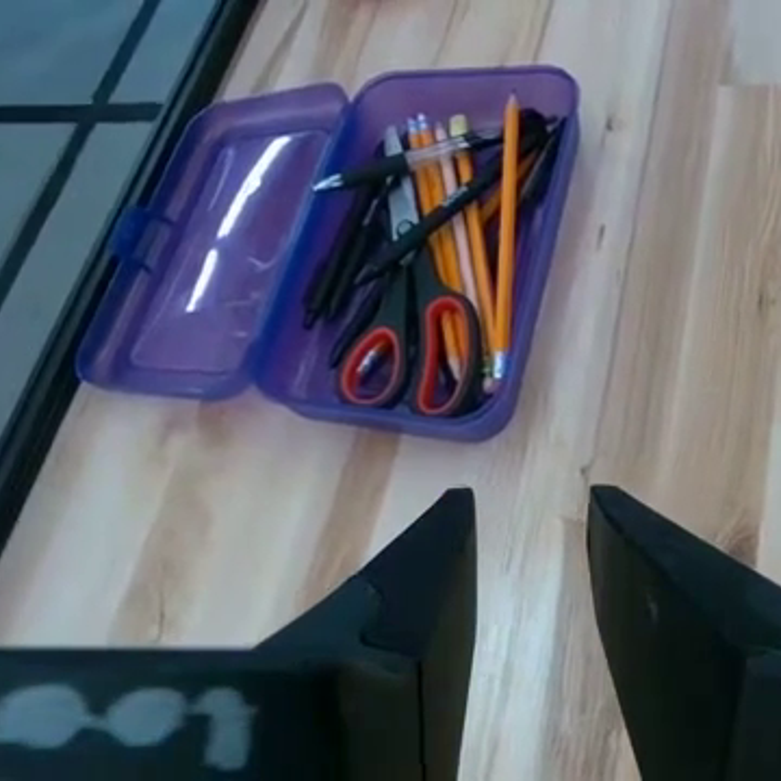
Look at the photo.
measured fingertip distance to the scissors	9.9 in.
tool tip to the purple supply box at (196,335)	14.4 in.
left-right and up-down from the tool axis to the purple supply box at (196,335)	Left 7.0 in, then down 2.1 in.
